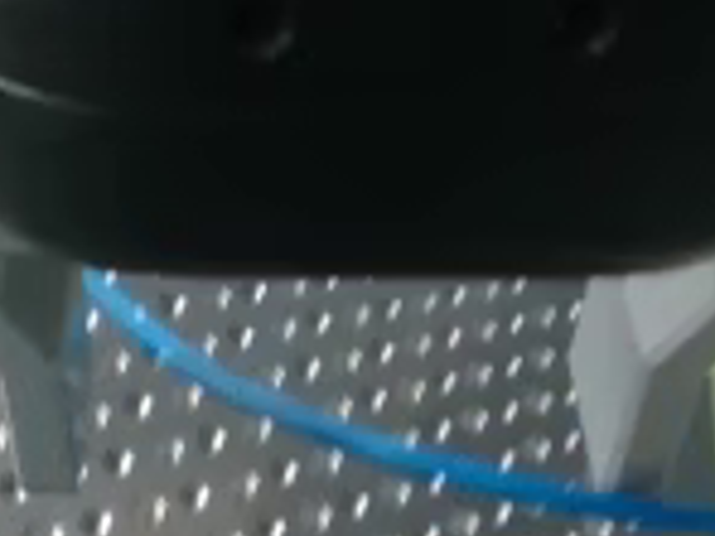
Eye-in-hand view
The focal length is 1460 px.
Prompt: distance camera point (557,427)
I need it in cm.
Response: 42.5 centimeters

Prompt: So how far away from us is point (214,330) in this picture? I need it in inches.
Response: 15.2 inches

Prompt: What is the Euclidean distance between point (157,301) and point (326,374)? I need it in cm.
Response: 5.0 centimeters

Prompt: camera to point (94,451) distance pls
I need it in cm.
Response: 33.7 centimeters

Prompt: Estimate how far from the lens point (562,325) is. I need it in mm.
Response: 462 millimeters

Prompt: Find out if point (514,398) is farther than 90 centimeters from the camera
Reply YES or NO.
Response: NO

